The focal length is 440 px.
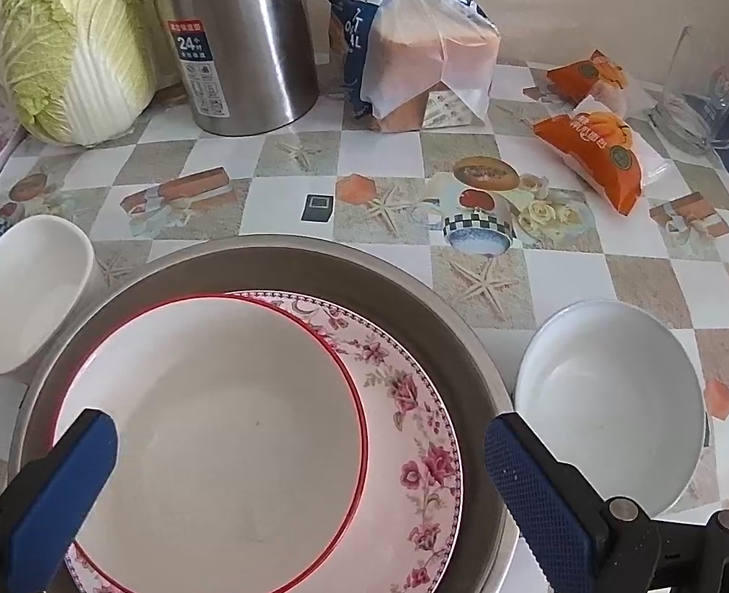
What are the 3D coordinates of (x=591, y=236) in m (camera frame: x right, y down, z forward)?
(0.172, -0.042, 0.299)

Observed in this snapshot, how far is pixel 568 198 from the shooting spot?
1.043ft

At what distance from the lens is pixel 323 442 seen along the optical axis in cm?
19.7

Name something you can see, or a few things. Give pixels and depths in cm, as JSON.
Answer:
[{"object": "steel basin", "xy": [435, 306], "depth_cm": 20.4}, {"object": "pink floral plate", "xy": [404, 466], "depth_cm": 18.7}, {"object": "red-rimmed white plate", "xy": [216, 452], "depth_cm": 19.4}]

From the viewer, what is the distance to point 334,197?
316mm

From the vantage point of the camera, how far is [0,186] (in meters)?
0.345

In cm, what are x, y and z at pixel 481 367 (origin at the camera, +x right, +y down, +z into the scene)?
(5.2, 3.1, 18.8)

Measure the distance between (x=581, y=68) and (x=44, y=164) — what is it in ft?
1.844

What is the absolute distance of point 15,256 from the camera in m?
0.238

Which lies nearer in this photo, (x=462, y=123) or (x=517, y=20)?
(x=462, y=123)

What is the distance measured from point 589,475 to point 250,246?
0.725 feet

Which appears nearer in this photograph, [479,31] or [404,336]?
[404,336]

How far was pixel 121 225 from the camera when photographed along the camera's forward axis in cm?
30.9

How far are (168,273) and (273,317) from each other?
9.1 centimetres

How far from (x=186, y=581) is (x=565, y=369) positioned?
0.214m

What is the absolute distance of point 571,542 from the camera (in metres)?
0.069

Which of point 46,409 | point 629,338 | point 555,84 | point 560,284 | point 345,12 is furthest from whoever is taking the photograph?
point 555,84

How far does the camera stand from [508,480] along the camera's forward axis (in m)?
0.097
